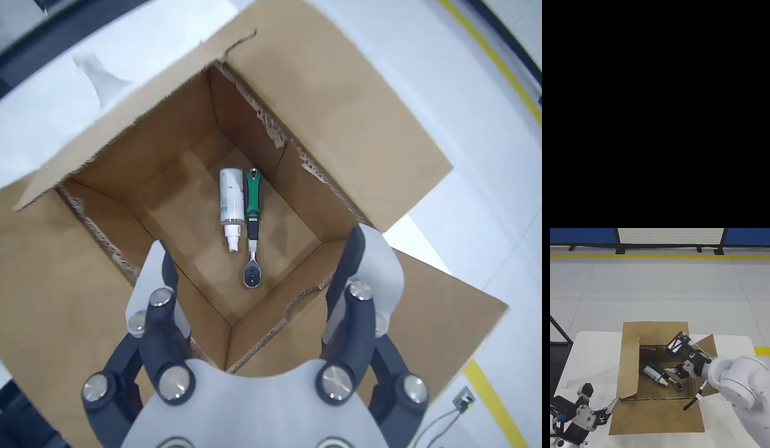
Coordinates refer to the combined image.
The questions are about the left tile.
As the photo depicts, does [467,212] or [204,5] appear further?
[467,212]

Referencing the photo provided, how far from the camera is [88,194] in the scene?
0.862 ft

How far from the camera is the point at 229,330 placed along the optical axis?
340mm

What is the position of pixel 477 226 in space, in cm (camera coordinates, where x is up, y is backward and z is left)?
(-2.0, -114.9, -113.6)

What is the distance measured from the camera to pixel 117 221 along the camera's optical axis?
0.28m

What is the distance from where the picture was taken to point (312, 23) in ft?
0.79

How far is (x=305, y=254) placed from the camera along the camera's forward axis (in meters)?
0.39

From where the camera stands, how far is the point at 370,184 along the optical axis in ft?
0.80

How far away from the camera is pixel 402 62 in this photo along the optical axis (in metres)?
1.21

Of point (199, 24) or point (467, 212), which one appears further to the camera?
point (467, 212)

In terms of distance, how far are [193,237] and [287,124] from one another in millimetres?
241

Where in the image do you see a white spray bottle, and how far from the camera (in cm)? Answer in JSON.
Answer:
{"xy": [230, 204], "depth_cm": 34.0}

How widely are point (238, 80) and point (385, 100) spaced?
0.17m

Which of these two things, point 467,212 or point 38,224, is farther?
point 467,212

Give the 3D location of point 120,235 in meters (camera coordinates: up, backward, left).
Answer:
(-0.016, -0.258, 0.184)

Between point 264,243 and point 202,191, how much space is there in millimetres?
141

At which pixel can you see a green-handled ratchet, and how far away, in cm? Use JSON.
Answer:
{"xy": [252, 230], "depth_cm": 36.2}

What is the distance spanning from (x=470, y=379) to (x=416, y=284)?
58.36 inches

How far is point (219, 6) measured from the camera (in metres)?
0.44
